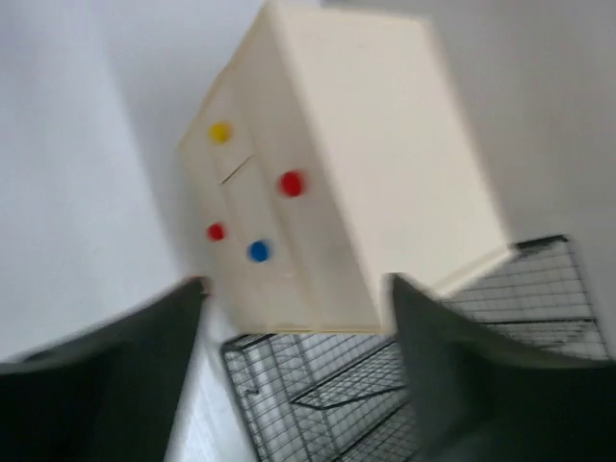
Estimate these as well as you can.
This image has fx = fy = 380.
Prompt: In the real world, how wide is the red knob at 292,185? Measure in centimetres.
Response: Looks like 1.9 cm.

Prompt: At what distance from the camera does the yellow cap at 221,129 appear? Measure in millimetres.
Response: That's 336 mm.

